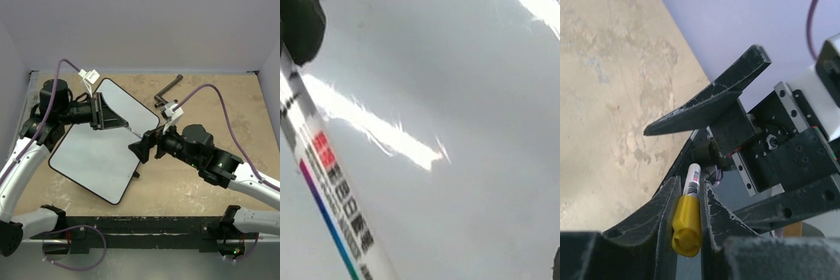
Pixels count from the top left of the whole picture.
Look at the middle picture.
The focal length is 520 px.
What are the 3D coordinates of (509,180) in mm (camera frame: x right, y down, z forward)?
(62, 29, 358)

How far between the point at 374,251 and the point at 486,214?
0.808ft

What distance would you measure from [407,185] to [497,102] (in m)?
0.086

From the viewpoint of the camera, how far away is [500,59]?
359mm

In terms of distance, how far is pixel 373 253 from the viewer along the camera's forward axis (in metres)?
0.121

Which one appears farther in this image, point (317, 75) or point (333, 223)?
point (317, 75)

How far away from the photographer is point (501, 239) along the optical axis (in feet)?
1.175

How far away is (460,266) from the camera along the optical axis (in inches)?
14.23

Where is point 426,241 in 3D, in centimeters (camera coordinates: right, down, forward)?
(0.4, 7.3, 36.5)

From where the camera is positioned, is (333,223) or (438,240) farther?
(438,240)

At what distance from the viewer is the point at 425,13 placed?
1.201ft

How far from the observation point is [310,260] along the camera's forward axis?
37.5cm

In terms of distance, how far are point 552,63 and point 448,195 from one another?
0.114 meters

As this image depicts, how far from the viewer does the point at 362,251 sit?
12.0cm

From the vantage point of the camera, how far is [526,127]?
35.7cm

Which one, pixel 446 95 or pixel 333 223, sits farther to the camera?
pixel 446 95

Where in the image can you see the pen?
(351, 237)

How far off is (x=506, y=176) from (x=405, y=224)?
79 millimetres
